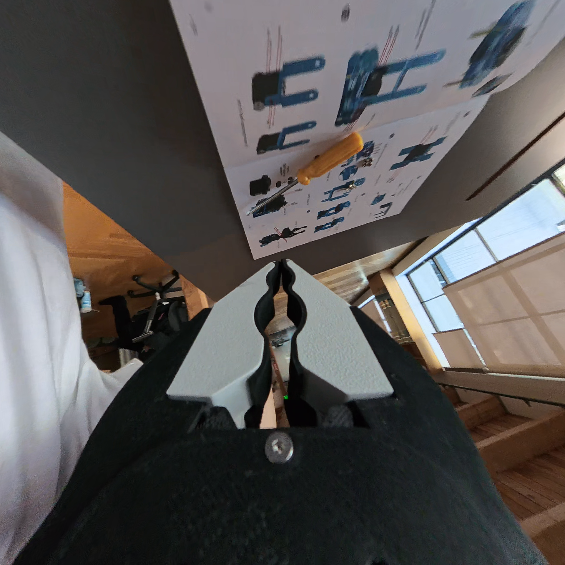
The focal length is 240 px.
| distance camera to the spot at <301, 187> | 28.3 centimetres |
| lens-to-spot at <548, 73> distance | 24.8 centimetres |
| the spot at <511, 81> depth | 22.1 centimetres |
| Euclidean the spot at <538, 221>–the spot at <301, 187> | 441.2 centimetres |
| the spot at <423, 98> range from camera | 20.5 centimetres |
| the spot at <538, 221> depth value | 310.1 centimetres |
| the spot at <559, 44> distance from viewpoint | 21.8 centimetres |
